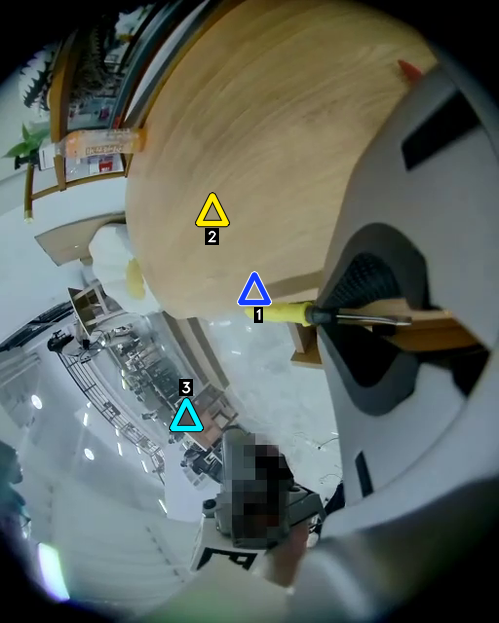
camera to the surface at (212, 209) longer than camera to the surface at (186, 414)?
No.
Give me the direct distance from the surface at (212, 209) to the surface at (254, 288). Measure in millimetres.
About 123 mm.
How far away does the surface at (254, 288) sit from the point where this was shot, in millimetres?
About 193 mm.
